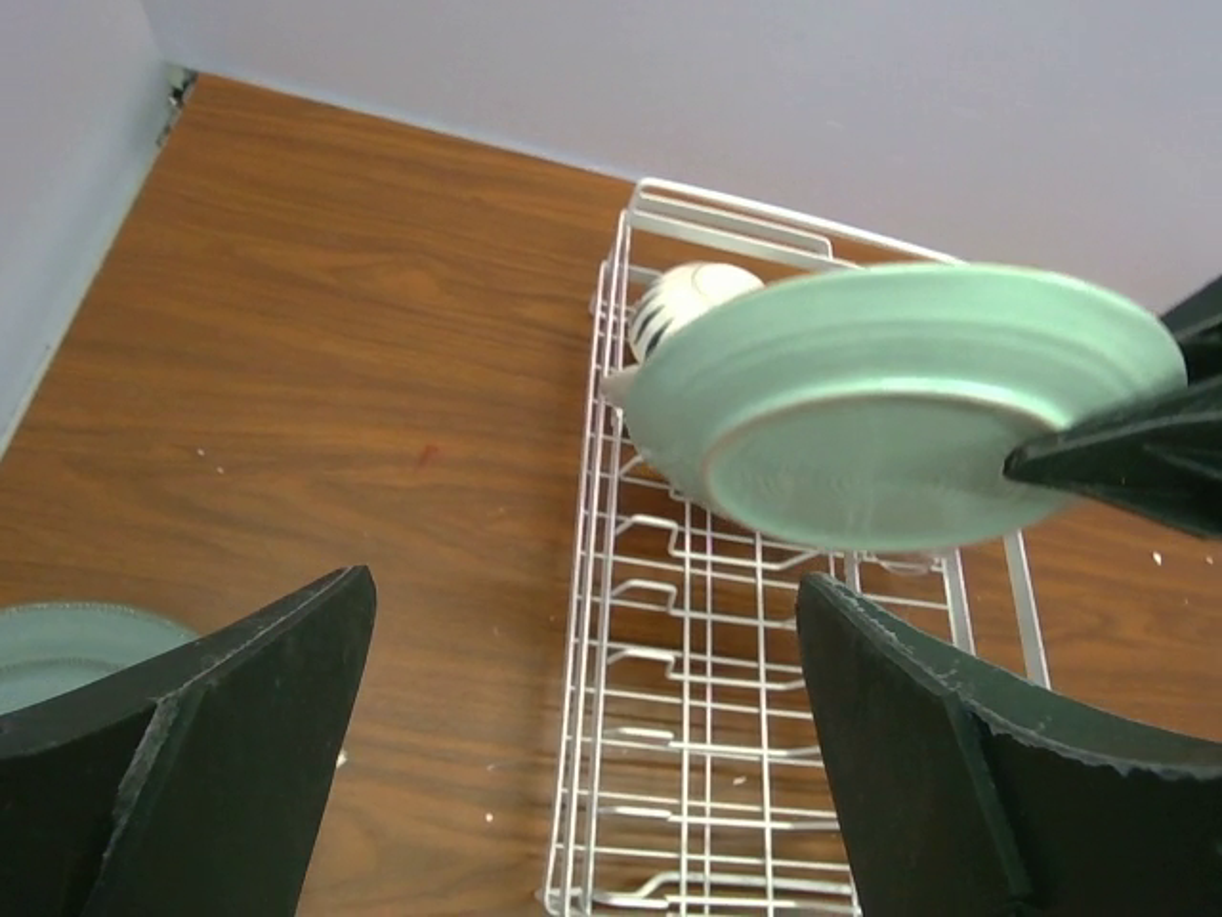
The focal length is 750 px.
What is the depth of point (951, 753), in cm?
8.0
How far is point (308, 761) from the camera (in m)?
0.12
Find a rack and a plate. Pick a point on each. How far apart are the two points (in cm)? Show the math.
Rack: at (694, 801), depth: about 43.8 cm
Plate: at (846, 409), depth: about 23.6 cm
Difference in the image plane: about 21.8 cm
Depth difference = 43.8 - 23.6 = 20.2 cm
Straight-line distance = sqrt(difference in the image plane^2 + depth difference^2) = sqrt(21.8^2 + 20.2^2) = 29.7 cm
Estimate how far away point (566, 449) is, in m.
0.52
